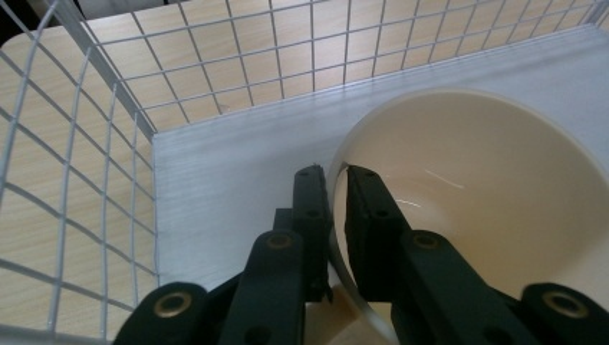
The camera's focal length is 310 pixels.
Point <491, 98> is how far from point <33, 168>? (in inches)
12.0 inches

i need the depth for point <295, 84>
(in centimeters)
26.9 centimeters

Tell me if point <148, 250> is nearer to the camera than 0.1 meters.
no

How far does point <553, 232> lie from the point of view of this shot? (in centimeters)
12.4 centimeters

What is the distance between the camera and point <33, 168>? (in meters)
0.236 meters

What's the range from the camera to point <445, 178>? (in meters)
0.170 meters

